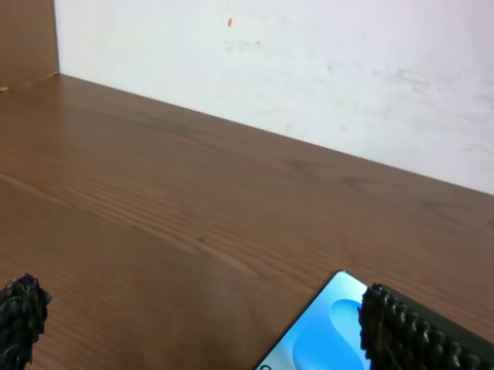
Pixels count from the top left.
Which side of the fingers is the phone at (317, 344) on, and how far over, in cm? 9.0 to the right
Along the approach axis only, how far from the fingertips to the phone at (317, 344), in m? 0.110
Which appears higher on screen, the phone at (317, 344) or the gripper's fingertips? the gripper's fingertips
